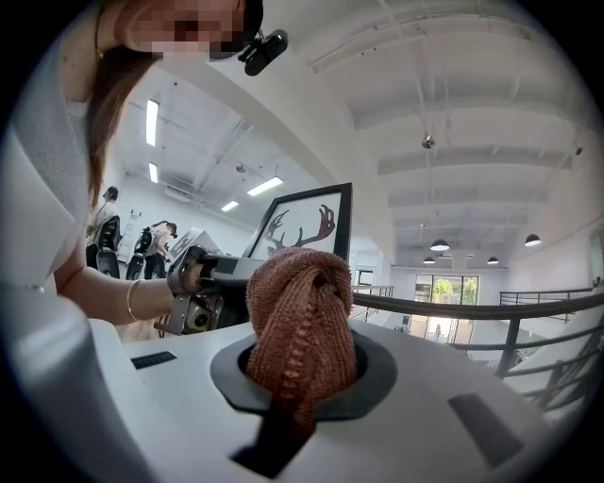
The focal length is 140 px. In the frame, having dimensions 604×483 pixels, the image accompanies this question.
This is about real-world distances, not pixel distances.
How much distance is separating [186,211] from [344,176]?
620.7 cm

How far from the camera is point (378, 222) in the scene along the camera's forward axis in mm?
3495

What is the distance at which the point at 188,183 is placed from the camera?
4.19 metres

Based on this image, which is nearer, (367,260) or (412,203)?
(412,203)

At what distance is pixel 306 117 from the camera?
1.17 meters

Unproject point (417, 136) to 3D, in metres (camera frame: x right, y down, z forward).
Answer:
(2.257, -2.118, 2.003)

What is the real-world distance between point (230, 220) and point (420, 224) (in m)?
8.30

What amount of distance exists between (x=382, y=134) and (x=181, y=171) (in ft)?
18.80

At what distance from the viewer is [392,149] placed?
2.55m

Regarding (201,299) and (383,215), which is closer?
(201,299)

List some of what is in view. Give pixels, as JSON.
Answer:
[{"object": "cloth", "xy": [300, 317]}]

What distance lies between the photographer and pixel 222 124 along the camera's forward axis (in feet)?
7.04

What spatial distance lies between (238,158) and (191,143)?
127.8 cm

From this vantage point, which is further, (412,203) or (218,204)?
(218,204)

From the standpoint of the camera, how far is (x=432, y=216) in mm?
4219

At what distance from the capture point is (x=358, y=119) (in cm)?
203.0

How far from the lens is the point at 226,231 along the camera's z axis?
614.2cm

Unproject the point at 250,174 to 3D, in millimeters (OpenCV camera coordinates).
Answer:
(-1618, -1991, 3855)
